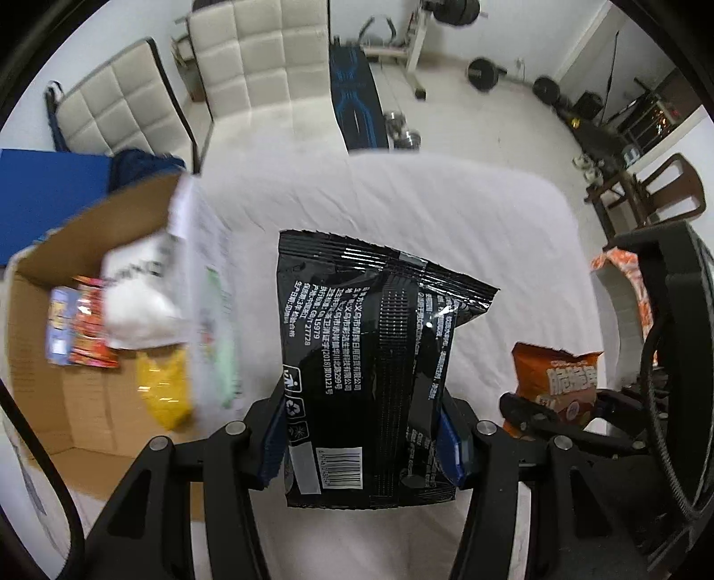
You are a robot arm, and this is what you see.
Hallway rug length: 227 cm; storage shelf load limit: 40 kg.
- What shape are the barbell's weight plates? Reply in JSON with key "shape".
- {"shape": "round"}
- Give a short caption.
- Gripper at a black packet
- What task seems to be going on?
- The gripper seems to be moving packets between the table and a cardboard box.
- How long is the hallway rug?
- The hallway rug is 227 cm long.
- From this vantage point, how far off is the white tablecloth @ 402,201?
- 30.5 cm
